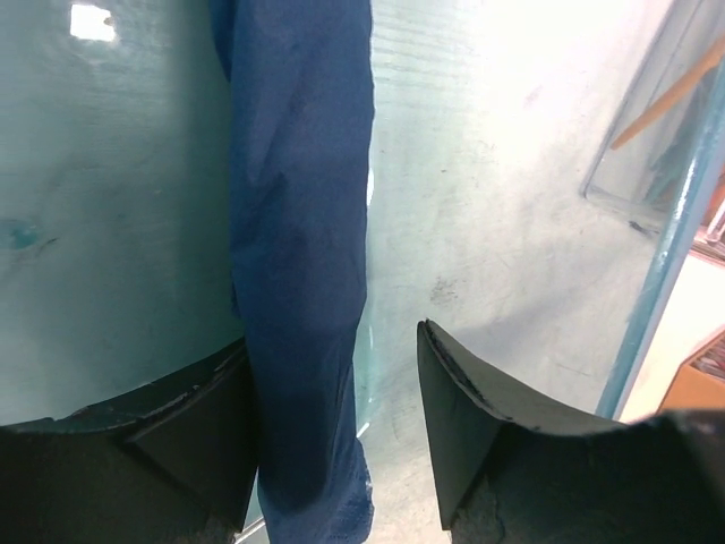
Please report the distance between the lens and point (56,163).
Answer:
Around 9.7 centimetres.
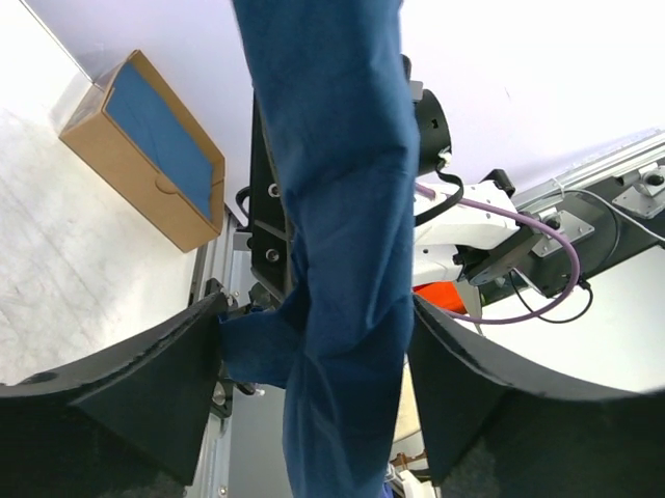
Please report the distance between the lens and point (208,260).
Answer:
Around 62.3 centimetres.
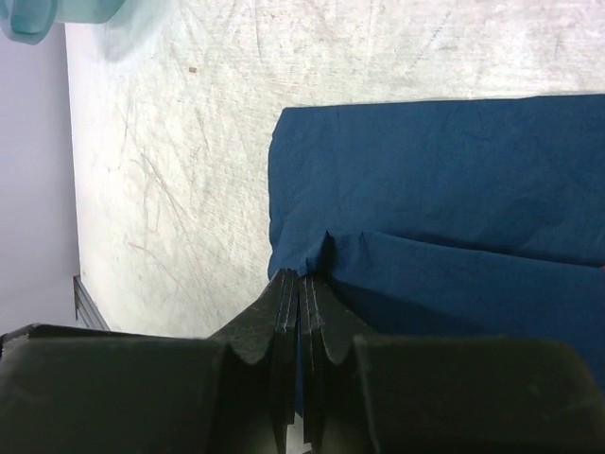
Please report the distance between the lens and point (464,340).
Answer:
Around 3.4 centimetres.
